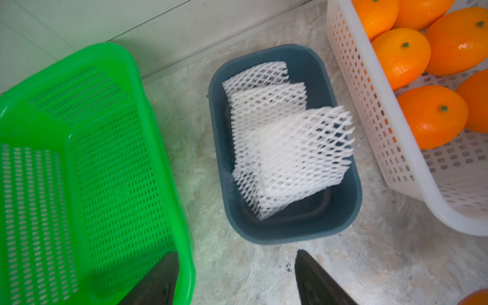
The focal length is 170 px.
In this wrist-cam shot, is the dark blue tub at [290, 235] right of the fingers?
Yes.

how much further forward from the gripper tips to the dark blue tub at [290, 235]
[centimeters]
8.1

